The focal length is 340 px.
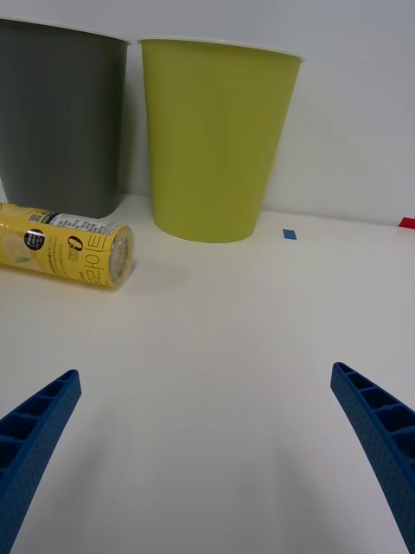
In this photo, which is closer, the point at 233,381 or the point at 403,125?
the point at 233,381

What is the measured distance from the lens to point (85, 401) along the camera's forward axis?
0.228 m

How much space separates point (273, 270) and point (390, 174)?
326mm

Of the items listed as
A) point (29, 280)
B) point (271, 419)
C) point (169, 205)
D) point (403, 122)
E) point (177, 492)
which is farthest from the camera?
point (403, 122)

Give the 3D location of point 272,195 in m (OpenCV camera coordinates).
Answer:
(0.120, -0.149, 0.611)

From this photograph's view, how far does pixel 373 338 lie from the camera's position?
32.3 cm

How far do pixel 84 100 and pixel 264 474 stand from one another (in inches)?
16.81

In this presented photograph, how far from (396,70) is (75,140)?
1.538 feet

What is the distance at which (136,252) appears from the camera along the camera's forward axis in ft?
1.394

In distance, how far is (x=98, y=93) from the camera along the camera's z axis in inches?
16.16

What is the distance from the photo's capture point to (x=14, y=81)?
1.218 ft

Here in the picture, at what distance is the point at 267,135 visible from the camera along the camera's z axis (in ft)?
1.357

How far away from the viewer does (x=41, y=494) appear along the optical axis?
0.176 metres

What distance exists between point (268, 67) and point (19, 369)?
0.370m

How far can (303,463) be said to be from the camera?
0.675ft

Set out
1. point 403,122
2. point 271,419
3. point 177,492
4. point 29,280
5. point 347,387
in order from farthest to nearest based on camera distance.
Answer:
point 403,122
point 29,280
point 271,419
point 177,492
point 347,387

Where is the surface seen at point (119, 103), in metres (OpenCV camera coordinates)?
(-0.118, -0.238, 0.461)

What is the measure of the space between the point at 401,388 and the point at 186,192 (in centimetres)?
31.5

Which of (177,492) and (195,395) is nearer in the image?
(177,492)

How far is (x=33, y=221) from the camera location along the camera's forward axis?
32.6 cm

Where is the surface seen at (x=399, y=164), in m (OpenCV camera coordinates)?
(0.325, -0.192, 0.567)

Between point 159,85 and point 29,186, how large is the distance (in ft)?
0.703

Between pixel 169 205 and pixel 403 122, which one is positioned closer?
pixel 169 205
